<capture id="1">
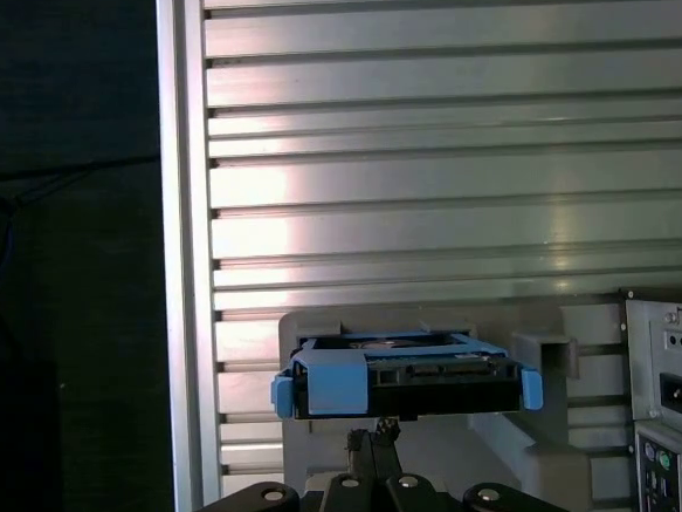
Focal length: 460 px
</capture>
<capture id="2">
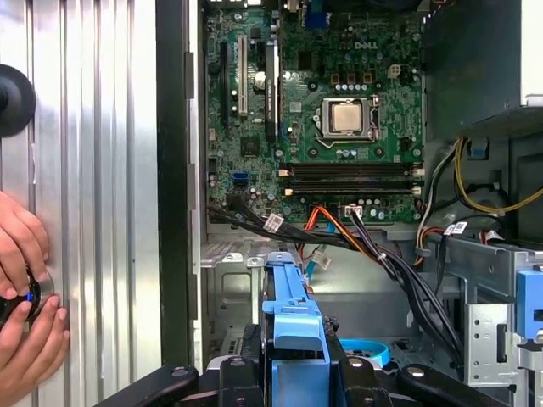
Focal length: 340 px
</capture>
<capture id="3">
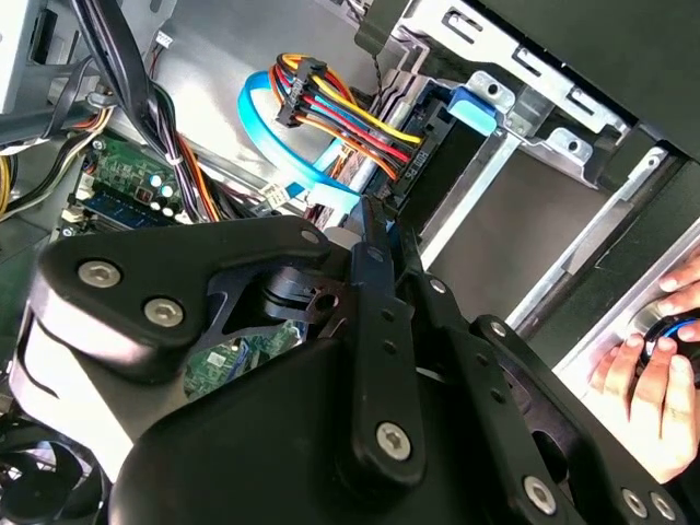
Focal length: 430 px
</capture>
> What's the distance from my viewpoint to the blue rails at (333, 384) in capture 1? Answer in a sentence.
Looking through the camera, the blue rails at (333, 384) in capture 1 is about 198 mm away.
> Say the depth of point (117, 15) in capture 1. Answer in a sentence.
Looking through the camera, point (117, 15) in capture 1 is about 1212 mm away.
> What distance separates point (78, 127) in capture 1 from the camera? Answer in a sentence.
The photo places point (78, 127) in capture 1 at a depth of 1196 mm.
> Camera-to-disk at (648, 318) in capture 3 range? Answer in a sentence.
The camera is separated from the disk at (648, 318) in capture 3 by 365 mm.
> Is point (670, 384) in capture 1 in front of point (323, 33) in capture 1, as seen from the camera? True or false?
True
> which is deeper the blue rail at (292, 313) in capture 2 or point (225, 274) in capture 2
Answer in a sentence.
Between point (225, 274) in capture 2 and the blue rail at (292, 313) in capture 2, the one that lies farther from the camera is point (225, 274) in capture 2.
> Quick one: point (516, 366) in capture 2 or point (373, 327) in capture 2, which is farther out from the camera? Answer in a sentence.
In terms of distance to the camera, between point (373, 327) in capture 2 and point (516, 366) in capture 2 the larger belongs to point (373, 327) in capture 2.
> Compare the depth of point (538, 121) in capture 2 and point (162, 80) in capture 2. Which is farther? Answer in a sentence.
From the camera's viewpoint, the farther of point (538, 121) in capture 2 and point (162, 80) in capture 2 is point (538, 121) in capture 2.
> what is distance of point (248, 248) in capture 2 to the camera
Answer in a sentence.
The distance from the camera to point (248, 248) in capture 2 is 312 mm.
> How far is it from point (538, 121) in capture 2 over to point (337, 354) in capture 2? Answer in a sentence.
Between point (538, 121) in capture 2 and point (337, 354) in capture 2, the distance is 297 mm.
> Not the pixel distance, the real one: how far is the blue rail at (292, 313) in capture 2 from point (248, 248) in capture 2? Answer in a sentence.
distance from the blue rail at (292, 313) in capture 2 to point (248, 248) in capture 2 is roughly 187 mm
